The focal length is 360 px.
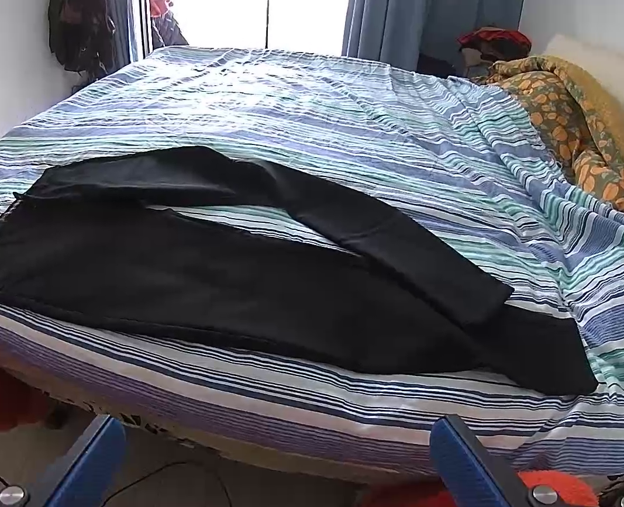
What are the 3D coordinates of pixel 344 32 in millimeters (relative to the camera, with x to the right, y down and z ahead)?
(262, -1546, 2172)

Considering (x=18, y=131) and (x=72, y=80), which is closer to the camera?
(x=18, y=131)

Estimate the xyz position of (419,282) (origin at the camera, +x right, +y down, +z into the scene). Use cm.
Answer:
(13.4, 3.3, 43.7)

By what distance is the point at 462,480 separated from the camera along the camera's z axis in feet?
0.28

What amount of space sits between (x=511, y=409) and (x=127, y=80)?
155.2 cm

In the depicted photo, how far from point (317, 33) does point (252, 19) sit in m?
0.59

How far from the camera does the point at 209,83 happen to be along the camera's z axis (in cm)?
116.8

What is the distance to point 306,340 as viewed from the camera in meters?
0.36

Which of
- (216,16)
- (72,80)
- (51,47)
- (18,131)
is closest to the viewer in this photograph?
(18,131)

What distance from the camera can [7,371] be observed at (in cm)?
41.8

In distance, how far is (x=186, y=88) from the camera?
1115 mm

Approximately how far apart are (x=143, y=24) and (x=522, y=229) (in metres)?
3.33

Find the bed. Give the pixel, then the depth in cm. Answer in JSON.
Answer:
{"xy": [329, 426], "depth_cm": 30.5}

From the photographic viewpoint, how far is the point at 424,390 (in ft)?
1.07

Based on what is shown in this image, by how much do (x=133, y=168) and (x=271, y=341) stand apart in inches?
18.60

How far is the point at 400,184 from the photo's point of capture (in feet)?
2.24

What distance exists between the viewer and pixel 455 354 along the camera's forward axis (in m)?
0.35

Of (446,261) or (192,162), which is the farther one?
(192,162)
